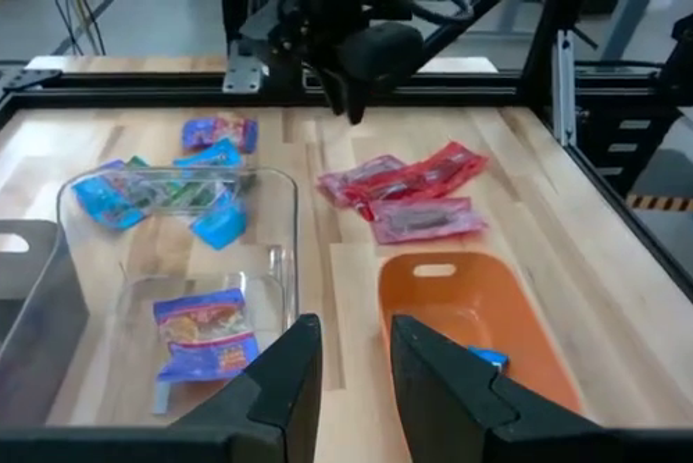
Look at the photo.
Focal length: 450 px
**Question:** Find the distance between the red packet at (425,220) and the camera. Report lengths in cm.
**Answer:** About 46 centimeters

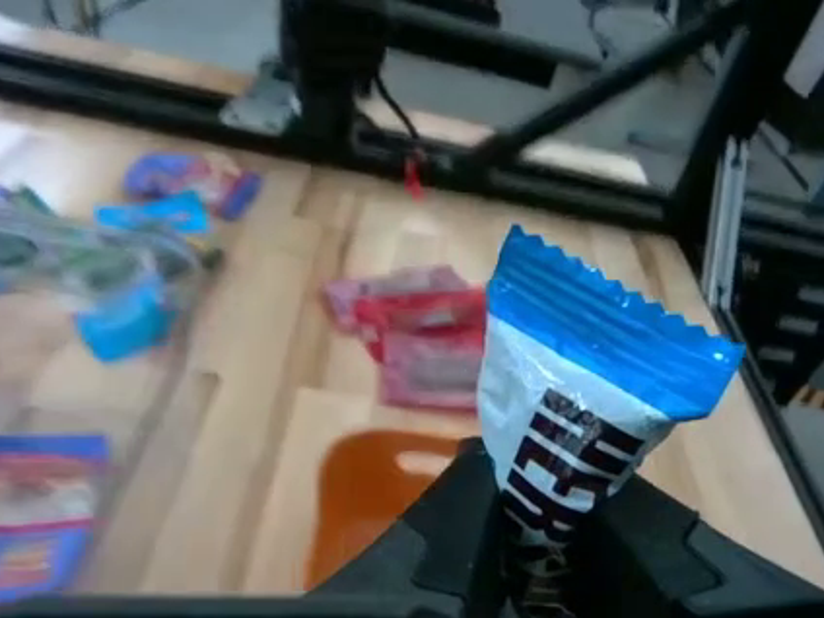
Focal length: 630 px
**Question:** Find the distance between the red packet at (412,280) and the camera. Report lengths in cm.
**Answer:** About 47 centimeters

